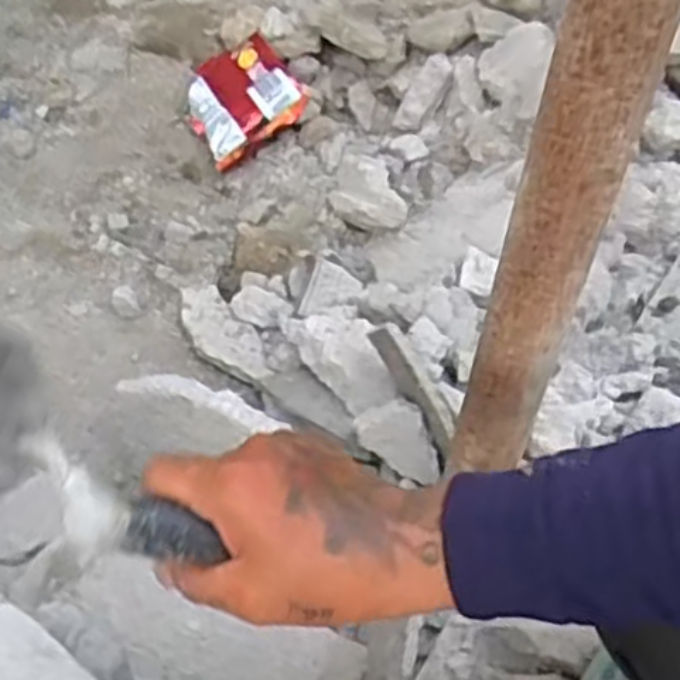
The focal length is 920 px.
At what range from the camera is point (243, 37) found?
103.3 centimetres

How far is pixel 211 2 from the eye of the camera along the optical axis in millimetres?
1108

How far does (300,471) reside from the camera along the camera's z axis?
0.378 meters

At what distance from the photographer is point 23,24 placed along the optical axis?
112.8 cm

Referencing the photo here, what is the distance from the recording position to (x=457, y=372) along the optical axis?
74.7 centimetres

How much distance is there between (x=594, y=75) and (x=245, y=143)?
0.625 m

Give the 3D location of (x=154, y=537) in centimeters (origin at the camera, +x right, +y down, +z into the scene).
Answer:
(-7.5, 8.0, 36.7)

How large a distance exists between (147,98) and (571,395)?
599 mm

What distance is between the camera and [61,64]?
3.559ft

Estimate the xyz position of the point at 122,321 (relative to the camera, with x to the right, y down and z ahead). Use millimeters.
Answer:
(-203, -17, 842)

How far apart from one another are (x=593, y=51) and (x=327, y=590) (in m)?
0.250

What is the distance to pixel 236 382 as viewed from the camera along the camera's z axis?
2.626 ft

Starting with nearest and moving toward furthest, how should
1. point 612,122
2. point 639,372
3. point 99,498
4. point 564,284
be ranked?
1. point 99,498
2. point 612,122
3. point 564,284
4. point 639,372

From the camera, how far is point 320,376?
2.499 feet

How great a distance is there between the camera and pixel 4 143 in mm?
992

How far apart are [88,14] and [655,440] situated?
99.8 centimetres

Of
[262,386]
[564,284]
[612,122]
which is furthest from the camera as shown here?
[262,386]

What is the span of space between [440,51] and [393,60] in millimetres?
51

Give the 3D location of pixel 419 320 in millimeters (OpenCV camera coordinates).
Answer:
(64, -16, 763)

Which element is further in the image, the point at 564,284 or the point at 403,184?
the point at 403,184

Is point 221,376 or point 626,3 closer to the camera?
point 626,3

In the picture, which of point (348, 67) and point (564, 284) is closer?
point (564, 284)

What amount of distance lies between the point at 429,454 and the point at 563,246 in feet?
0.890
